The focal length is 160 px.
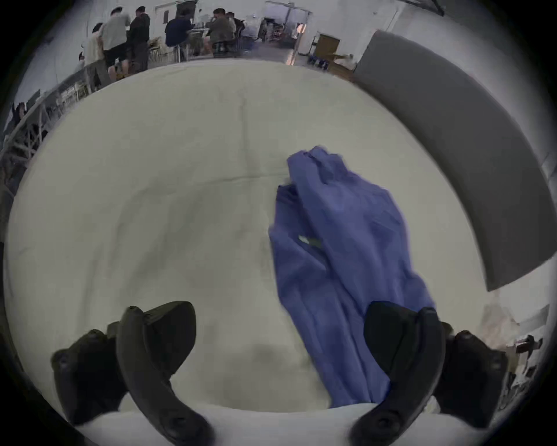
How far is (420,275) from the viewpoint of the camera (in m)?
0.217

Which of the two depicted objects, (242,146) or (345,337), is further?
(242,146)

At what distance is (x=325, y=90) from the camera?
50.6 centimetres

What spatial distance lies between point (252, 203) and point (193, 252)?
91 millimetres

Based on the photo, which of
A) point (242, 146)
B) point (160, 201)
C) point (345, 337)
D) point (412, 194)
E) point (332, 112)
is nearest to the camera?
point (345, 337)

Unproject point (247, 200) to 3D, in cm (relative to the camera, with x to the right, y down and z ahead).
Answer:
(-3.8, -2.9, 20.2)

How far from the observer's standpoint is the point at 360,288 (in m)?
0.175

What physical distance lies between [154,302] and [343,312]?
0.208 metres

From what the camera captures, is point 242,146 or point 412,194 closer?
point 242,146

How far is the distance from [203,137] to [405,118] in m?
0.930

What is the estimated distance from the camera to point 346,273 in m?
0.180

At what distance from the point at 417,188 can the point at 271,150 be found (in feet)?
1.320

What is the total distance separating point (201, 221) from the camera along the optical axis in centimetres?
17.6

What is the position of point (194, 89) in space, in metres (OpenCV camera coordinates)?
(-0.229, -0.364, 0.314)

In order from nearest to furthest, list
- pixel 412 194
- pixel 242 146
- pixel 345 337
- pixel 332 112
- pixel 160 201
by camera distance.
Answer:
pixel 345 337 → pixel 160 201 → pixel 242 146 → pixel 412 194 → pixel 332 112

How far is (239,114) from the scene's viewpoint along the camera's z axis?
0.938 ft

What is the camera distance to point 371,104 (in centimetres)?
61.5

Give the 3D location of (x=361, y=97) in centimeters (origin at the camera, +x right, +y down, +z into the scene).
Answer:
(44.7, -67.8, 64.4)

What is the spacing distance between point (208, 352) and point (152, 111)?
45.7 centimetres

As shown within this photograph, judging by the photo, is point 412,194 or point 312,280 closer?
point 312,280

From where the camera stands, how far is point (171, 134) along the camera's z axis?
22.5 cm

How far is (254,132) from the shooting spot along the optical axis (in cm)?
26.6

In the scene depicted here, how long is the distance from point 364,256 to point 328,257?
46 millimetres
